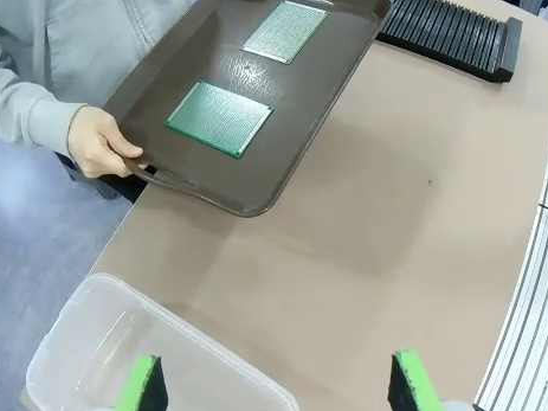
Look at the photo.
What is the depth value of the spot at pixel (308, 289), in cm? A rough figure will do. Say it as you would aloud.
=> Fifty-nine centimetres.
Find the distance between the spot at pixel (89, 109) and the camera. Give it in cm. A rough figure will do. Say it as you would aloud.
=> Forty-nine centimetres.
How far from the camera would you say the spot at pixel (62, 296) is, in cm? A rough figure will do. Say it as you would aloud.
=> One hundred fifty centimetres.
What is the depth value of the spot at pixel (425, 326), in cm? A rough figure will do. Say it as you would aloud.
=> Fifty-five centimetres.
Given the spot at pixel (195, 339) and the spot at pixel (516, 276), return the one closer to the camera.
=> The spot at pixel (195, 339).
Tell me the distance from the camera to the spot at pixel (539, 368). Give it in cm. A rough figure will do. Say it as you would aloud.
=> Sixty-two centimetres.
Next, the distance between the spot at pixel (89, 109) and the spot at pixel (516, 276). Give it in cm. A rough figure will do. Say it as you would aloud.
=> Sixty-four centimetres.
